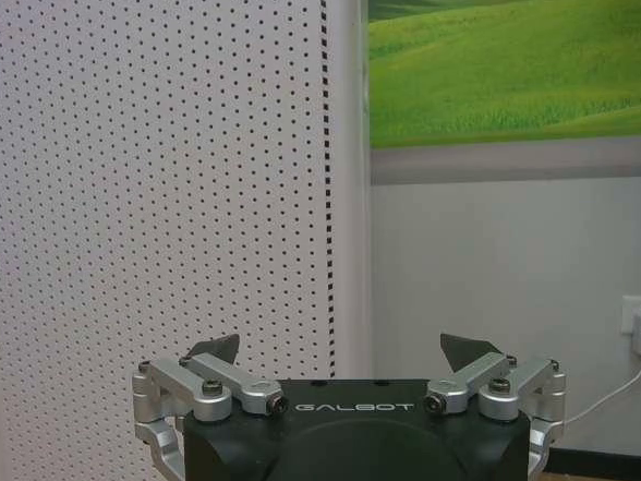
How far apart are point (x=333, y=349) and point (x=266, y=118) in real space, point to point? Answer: Around 0.286 meters
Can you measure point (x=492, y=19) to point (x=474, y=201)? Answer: Around 0.385 meters
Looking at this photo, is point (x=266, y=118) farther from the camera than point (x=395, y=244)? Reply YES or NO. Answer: NO
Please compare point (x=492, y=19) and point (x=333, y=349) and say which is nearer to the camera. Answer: Point (x=333, y=349)
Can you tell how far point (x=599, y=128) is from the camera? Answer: Around 0.895 meters
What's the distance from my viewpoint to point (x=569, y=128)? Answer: Around 0.907 meters
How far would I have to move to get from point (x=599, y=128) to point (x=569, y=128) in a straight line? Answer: Around 0.056 meters
